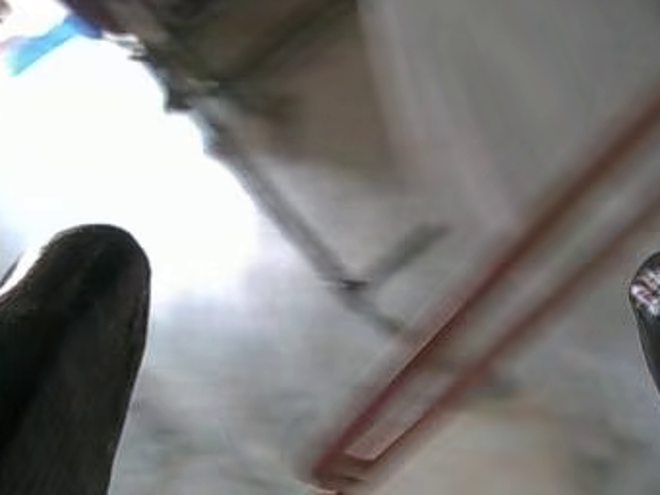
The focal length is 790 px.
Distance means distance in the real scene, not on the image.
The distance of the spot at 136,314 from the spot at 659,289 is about 0.06 metres.
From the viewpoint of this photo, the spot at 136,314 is 0.09 metres away.
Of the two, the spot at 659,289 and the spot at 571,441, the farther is the spot at 571,441.
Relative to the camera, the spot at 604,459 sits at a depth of 0.89 metres.
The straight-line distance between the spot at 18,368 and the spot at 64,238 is 0.03 metres.
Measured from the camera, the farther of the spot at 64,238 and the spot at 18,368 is the spot at 64,238.
